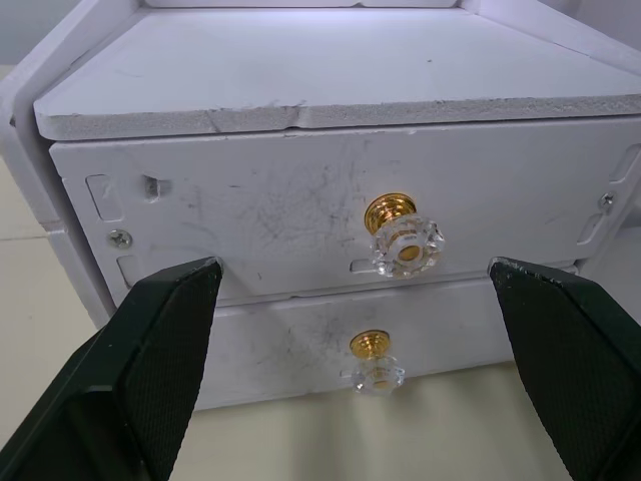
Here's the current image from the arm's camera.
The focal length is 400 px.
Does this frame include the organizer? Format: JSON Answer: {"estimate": true}
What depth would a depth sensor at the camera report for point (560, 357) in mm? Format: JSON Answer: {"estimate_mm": 72}
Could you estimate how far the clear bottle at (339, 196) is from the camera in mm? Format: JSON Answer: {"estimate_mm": null}
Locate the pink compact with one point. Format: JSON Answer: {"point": null}
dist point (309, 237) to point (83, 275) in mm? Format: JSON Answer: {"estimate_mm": 58}
